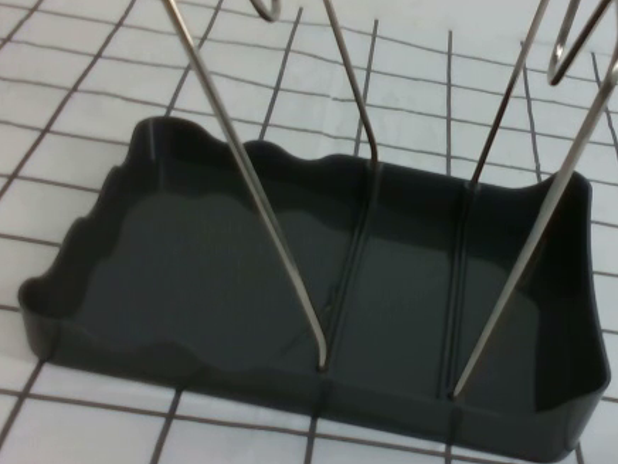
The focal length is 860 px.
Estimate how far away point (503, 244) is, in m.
0.415
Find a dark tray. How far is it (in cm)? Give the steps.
Pixel: (163, 291)
Edge pixels: (60, 248), (598, 323)
Span in pixels = sqrt((598 - 60)**2 + (323 - 248)**2) = 543 px
Actual span ~ 21.9 cm
Distance from the camera = focal length * actual span / span in pixels = 860 * 21.9 / 543 = 34.7 cm
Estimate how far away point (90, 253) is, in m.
0.358
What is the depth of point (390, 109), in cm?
49.7
